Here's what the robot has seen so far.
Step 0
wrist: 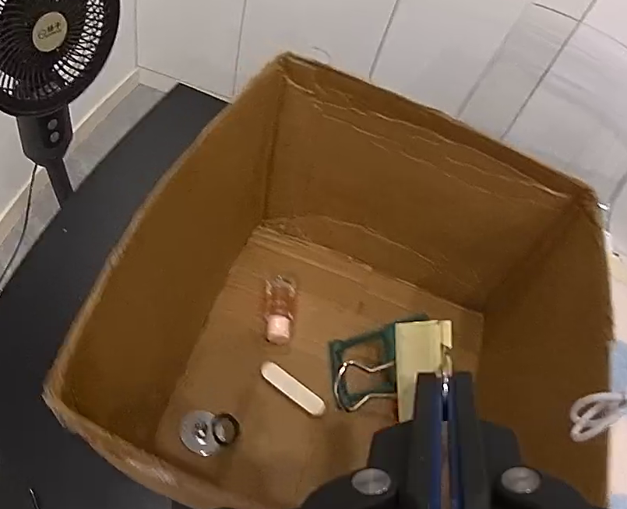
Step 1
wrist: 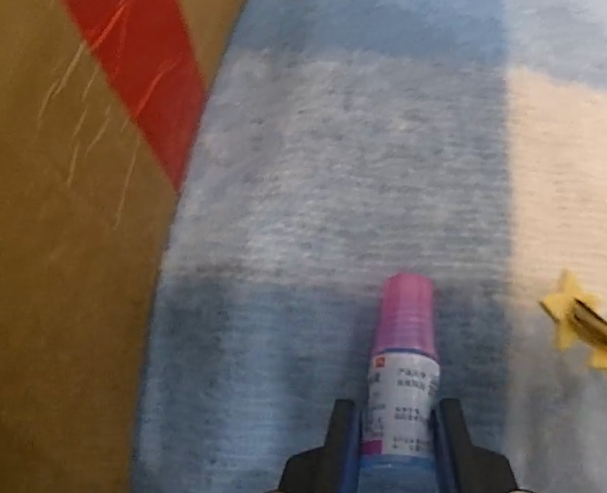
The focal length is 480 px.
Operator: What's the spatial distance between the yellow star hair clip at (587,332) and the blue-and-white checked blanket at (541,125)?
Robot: 3.5 inches
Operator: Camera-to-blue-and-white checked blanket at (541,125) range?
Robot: 6.4 inches
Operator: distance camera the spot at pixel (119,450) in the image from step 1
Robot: 4.7 inches
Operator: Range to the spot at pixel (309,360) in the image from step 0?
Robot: 17.1 inches
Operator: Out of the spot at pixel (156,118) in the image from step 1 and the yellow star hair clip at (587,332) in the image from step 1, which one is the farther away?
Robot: the spot at pixel (156,118) in the image from step 1
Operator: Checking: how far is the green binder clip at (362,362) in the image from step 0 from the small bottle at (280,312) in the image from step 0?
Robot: 3.5 inches
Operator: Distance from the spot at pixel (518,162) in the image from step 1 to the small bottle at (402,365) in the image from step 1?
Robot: 3.6 inches
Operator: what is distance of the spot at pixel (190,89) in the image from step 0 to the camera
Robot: 24.4 inches
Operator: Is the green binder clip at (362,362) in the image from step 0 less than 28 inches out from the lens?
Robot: yes
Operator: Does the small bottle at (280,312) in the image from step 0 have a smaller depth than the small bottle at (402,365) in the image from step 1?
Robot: no
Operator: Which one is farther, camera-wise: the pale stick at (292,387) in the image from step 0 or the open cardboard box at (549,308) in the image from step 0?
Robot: the pale stick
